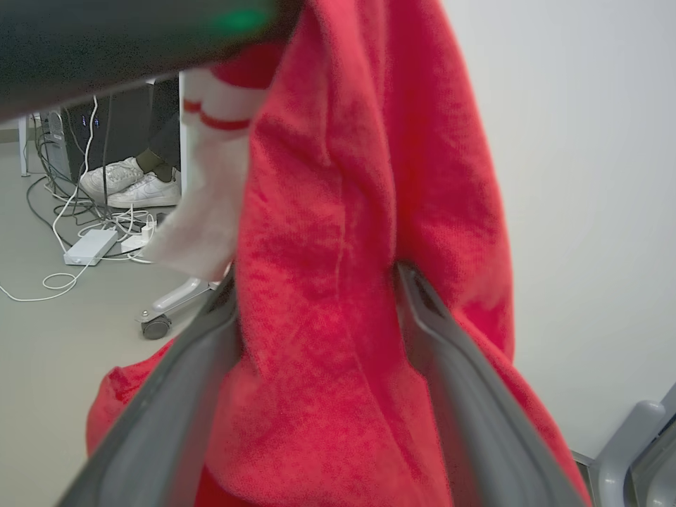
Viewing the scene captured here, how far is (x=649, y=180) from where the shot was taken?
17.73 inches

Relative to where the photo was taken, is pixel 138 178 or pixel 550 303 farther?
pixel 138 178

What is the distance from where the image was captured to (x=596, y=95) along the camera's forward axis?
44.5 cm

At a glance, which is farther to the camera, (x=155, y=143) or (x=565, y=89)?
(x=155, y=143)

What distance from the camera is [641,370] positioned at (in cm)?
53.2

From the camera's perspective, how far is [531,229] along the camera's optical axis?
0.535 metres

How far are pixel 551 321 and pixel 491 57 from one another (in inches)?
16.50

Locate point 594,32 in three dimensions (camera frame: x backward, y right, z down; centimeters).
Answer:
(-42.4, 32.4, -27.9)

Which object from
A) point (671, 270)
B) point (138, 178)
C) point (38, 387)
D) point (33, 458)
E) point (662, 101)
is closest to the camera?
point (662, 101)

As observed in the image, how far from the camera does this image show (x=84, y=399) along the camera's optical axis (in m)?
0.636

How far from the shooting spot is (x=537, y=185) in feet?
1.677

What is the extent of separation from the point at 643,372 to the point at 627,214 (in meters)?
0.258

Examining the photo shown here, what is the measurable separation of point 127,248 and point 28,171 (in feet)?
3.166

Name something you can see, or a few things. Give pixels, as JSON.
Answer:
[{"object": "garment", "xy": [338, 212]}]

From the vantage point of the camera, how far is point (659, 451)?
0.553m

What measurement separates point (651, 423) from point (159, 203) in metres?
1.702

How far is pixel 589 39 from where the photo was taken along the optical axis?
16.85 inches

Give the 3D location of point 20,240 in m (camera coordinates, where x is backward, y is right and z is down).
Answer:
(-1.075, -1.052, -0.043)
